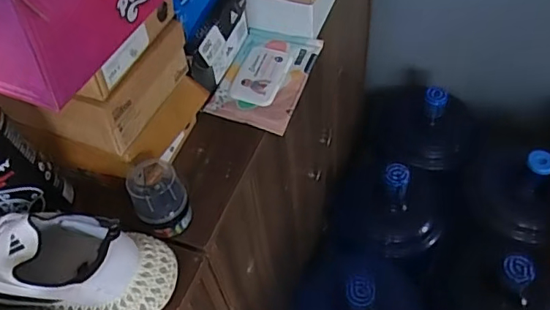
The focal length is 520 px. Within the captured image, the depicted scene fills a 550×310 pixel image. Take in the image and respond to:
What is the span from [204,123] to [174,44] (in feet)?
0.412

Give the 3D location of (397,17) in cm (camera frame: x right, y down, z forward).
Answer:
(31.8, -35.6, 135.1)

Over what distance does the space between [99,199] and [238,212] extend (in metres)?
0.165

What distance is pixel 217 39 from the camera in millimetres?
644

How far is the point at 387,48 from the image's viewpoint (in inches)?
53.41

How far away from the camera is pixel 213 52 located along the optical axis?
638 mm

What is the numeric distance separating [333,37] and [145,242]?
1.659 ft

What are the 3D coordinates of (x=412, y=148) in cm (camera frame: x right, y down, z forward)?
(34.1, -1.7, 128.7)

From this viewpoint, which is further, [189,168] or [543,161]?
[543,161]

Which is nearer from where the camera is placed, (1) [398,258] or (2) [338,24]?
(2) [338,24]

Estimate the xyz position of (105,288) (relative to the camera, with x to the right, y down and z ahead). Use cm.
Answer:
(-15.3, 12.1, 47.2)

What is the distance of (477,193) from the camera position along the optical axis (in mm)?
1115

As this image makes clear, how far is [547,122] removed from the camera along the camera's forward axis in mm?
1194

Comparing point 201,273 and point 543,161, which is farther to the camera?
point 543,161

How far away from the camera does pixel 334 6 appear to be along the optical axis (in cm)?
82.5

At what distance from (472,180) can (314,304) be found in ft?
1.418

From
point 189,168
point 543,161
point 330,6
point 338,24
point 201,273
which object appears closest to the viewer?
point 201,273

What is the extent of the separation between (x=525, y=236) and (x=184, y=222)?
2.897ft

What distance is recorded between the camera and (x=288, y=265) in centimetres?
100.1

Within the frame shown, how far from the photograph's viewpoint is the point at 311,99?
2.782 feet

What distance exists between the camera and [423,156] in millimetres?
1265

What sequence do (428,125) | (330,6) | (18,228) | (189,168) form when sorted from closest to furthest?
(18,228) < (189,168) < (330,6) < (428,125)

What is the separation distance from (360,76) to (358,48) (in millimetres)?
120
